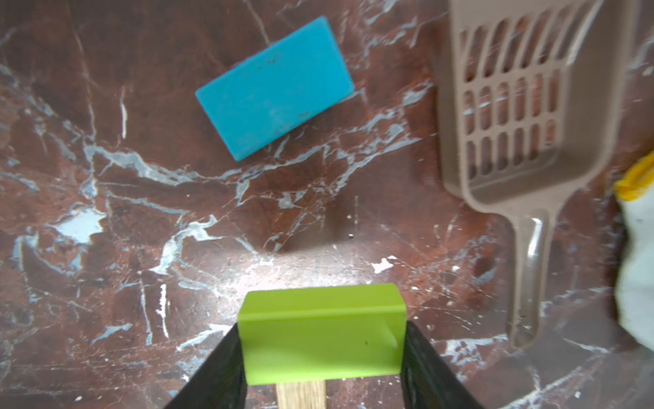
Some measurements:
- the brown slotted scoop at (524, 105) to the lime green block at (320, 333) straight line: 6 in.
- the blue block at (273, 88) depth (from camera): 4 in.
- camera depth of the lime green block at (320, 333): 3 in.
